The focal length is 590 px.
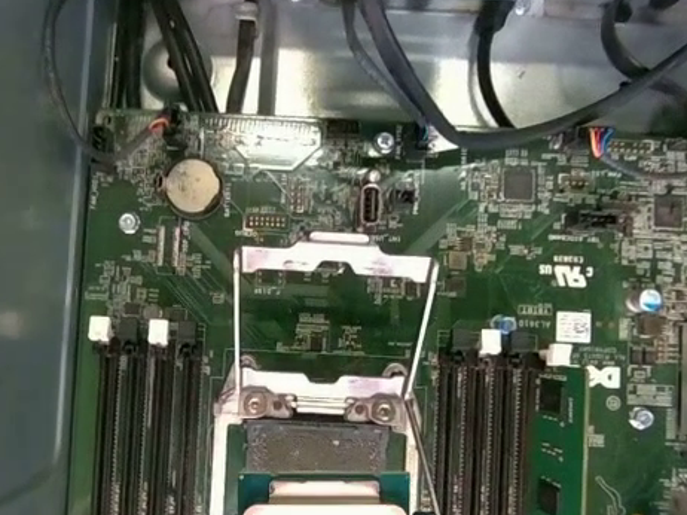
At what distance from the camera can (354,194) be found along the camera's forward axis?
227 mm

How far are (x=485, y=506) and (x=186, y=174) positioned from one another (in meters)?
0.16

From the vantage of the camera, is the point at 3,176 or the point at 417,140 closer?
the point at 3,176

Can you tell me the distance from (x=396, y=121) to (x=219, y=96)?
0.07 m

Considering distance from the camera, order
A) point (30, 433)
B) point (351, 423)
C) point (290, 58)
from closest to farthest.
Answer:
point (30, 433) < point (351, 423) < point (290, 58)

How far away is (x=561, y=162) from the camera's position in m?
0.24

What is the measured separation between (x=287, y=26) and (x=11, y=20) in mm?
115

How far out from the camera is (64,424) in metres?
0.20

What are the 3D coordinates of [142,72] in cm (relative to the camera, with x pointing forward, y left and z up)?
(24.1, 8.3, 7.6)

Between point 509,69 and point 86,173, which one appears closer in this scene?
point 86,173

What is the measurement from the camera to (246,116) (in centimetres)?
22.6

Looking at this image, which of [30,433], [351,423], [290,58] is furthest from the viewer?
[290,58]

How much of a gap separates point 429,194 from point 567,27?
97 millimetres

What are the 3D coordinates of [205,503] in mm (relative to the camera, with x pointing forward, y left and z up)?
(205, 50, -89)

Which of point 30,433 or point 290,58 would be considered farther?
point 290,58

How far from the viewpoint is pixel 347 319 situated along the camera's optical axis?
0.722 feet

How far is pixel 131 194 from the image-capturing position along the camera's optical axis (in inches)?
8.60

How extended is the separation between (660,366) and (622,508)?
55 mm

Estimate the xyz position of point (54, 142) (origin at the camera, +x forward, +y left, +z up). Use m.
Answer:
(0.191, 0.096, 0.039)

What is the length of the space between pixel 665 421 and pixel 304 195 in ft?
0.52

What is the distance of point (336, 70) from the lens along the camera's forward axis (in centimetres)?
24.7

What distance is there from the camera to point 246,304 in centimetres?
21.7

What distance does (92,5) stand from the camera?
218 mm
